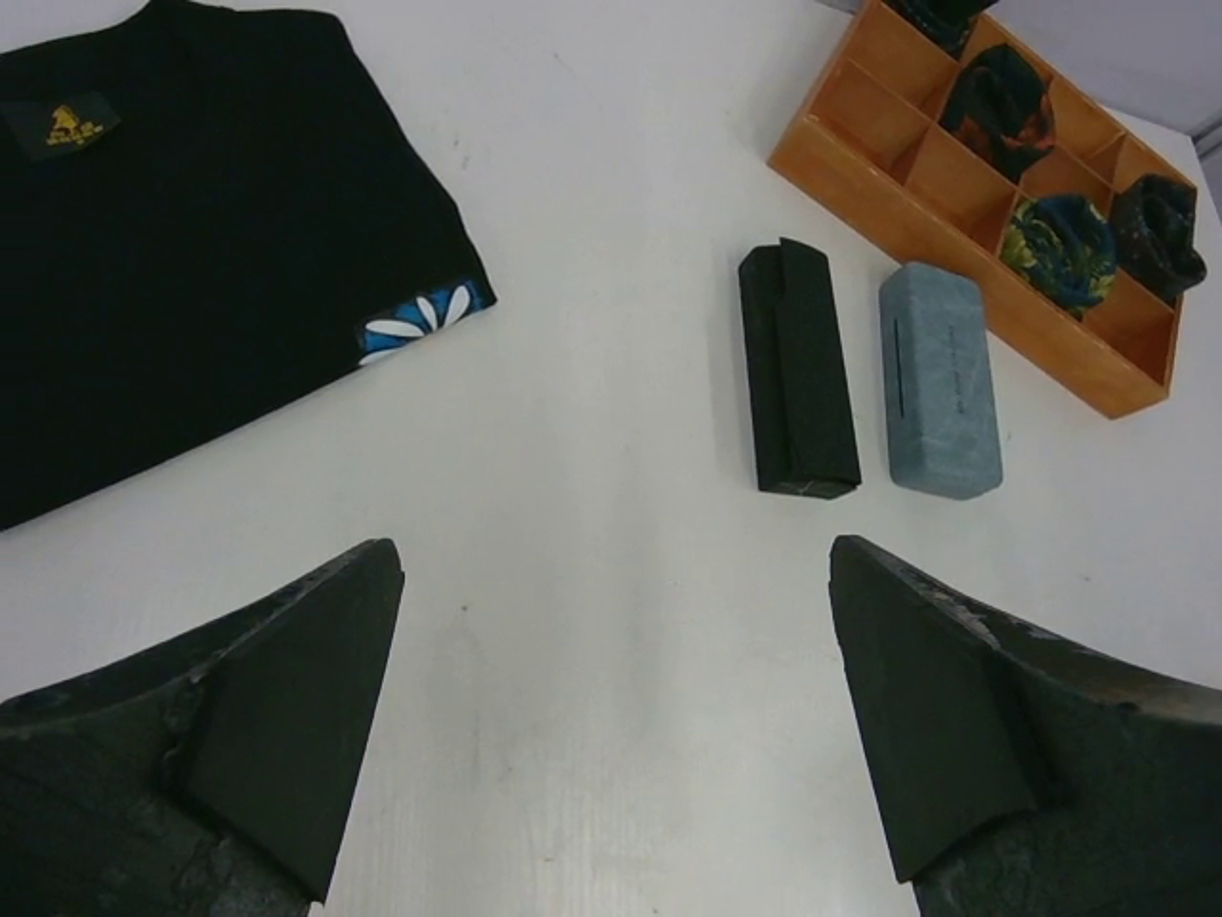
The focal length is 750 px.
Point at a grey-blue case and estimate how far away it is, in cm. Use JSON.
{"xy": [944, 447], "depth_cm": 46.8}
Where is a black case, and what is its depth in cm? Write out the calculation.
Position in the image: (795, 362)
Edge pixels: (777, 246), (811, 495)
Size in pixels = sqrt((811 - 777)^2 + (495 - 246)^2) = 251 px
Physical size ≈ 16.0 cm
Distance = focal length * physical size / size in pixels = 750 * 16.0 / 251 = 47.8 cm
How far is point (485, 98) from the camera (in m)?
0.472
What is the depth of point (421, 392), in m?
0.394
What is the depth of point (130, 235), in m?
0.348
